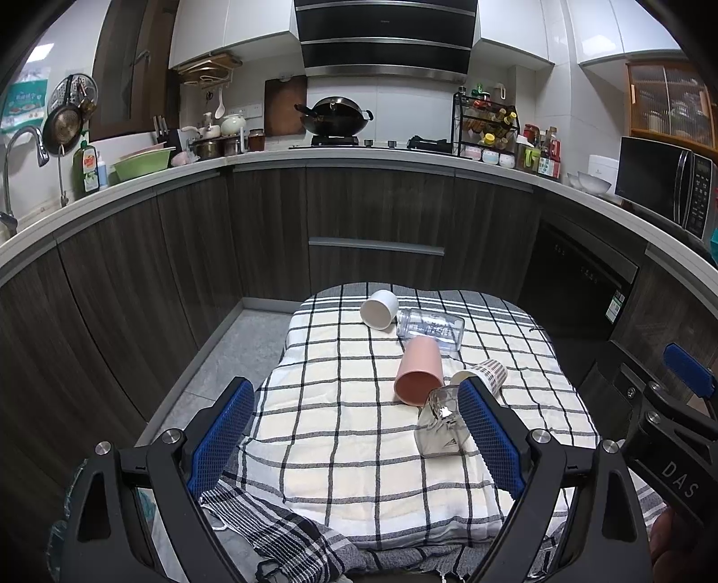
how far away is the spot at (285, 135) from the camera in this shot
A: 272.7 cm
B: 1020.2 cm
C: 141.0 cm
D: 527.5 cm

C

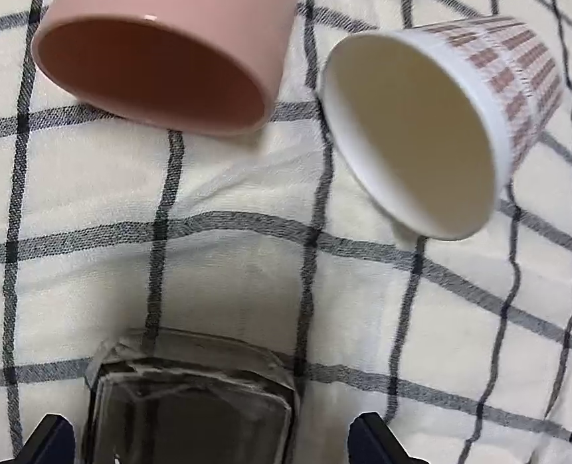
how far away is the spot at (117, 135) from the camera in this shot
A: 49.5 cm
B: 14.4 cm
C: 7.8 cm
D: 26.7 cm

B

